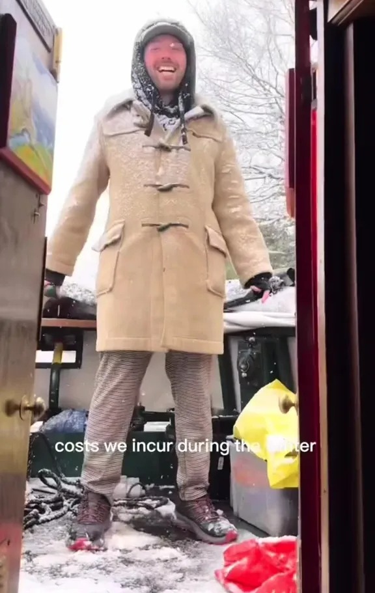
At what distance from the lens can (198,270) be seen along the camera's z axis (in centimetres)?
120

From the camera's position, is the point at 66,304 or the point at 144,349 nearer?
the point at 144,349

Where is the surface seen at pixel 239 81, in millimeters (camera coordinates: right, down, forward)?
(162, -671, 1602)

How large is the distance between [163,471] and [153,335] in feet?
1.21

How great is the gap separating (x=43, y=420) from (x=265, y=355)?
2.02 ft

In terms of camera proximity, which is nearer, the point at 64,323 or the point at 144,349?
the point at 144,349

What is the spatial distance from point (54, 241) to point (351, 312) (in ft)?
2.94

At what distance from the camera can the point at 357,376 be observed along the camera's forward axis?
482mm

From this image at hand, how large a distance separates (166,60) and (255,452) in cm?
96

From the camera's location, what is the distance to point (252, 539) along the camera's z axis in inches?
40.7

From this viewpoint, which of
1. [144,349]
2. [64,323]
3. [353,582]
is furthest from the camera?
[64,323]

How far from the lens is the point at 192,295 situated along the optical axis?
3.90 ft

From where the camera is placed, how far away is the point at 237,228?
50.1 inches

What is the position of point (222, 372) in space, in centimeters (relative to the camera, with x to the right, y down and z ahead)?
(10, 21, 139)

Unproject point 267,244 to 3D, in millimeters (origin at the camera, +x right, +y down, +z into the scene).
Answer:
(239, -155, 1522)

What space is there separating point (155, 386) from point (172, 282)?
0.30 m

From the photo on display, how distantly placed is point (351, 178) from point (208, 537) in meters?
0.86

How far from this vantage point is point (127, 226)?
3.94ft

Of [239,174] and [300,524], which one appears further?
[239,174]

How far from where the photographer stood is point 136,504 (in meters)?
1.21

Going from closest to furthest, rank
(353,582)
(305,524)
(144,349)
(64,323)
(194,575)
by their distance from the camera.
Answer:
(353,582) → (305,524) → (194,575) → (144,349) → (64,323)

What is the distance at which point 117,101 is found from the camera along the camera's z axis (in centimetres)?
129

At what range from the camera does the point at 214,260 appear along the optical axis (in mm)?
1229
